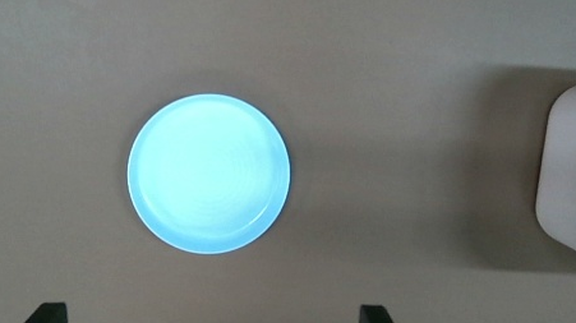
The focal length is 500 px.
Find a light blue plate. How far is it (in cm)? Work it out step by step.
Location: (207, 169)
Endpoints: (128, 174), (289, 174)
Size in the image = 289 - 128 = 161 px
True size ≈ 18.5 cm
Depth = focal length × true size / size in the image = 500 × 18.5 / 161 = 57.5 cm
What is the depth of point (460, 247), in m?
0.621
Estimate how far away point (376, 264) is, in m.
0.615
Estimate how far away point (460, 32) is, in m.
0.589
